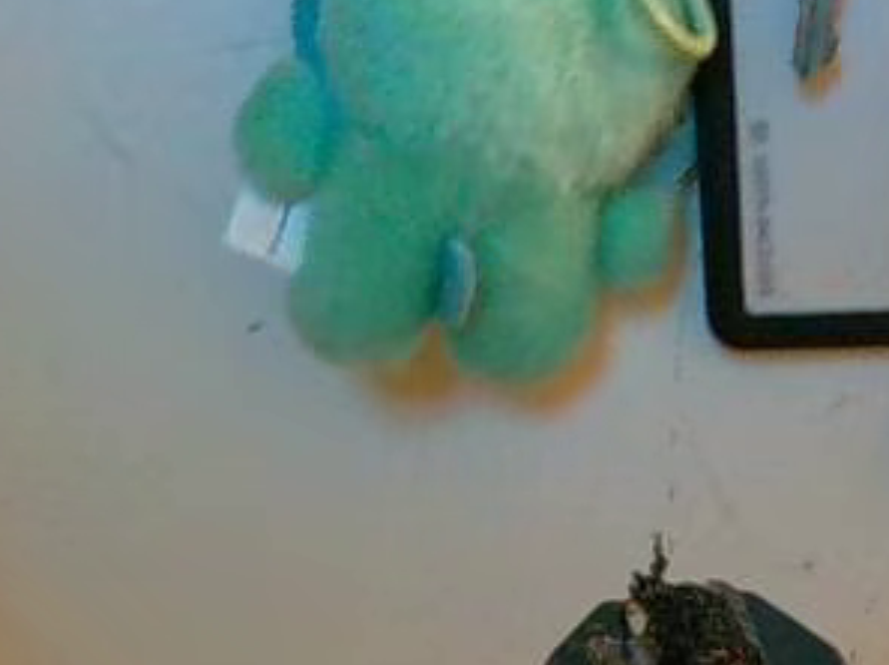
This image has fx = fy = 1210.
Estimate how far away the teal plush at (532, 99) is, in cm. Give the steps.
True span: about 7.9 cm
Endpoints: (267, 70), (684, 117)
Apparent span = sqrt((684 - 267)^2 + (117 - 70)^2) = 420 px
Distance from the camera = focal length * true span / apparent span = 1210 * 7.9 / 420 = 22.8 cm
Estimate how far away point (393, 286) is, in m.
0.226
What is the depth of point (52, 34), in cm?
27.1
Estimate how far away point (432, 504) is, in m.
0.282
